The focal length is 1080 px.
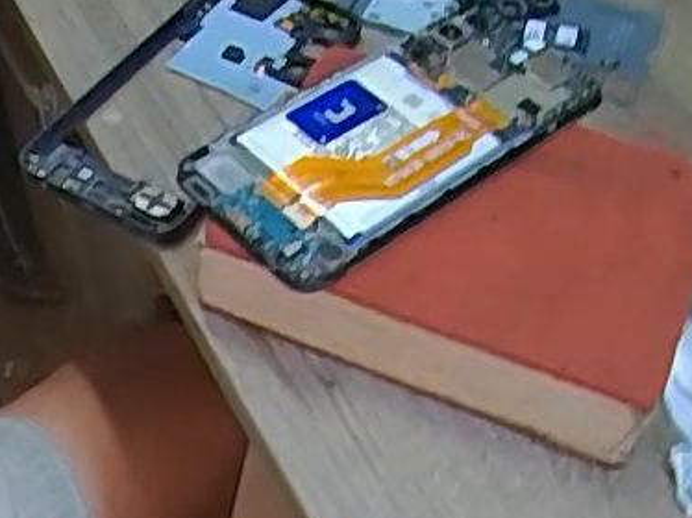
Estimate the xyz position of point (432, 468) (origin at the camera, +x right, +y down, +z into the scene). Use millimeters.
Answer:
(29, 70, 359)

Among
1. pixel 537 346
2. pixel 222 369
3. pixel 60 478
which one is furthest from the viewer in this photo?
pixel 60 478

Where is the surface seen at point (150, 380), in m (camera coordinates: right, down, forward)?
(-0.123, 0.076, 0.677)

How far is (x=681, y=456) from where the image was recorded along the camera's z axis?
0.36 metres

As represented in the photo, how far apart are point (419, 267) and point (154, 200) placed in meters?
0.12

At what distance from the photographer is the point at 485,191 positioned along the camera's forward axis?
1.259ft

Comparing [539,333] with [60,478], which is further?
[60,478]

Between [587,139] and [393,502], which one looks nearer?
[393,502]

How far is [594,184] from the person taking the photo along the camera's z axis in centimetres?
38.7

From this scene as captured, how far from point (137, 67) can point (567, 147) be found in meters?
0.20

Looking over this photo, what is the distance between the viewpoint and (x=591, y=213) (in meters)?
0.38

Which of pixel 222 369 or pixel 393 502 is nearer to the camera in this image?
pixel 393 502

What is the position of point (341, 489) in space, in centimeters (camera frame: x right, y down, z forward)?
(-0.2, 7.5, 35.2)

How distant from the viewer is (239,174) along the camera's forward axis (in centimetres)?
37.8

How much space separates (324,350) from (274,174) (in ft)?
0.21

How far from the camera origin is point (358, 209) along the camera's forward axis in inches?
14.30

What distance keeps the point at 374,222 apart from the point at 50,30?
0.714 feet

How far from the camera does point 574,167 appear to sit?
1.296 ft

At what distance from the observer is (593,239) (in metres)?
0.37

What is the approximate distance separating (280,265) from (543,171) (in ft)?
0.35

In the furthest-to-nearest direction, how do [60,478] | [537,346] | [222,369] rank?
[60,478] → [222,369] → [537,346]

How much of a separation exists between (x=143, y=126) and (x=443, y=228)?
0.500 feet

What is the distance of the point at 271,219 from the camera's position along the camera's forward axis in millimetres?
366
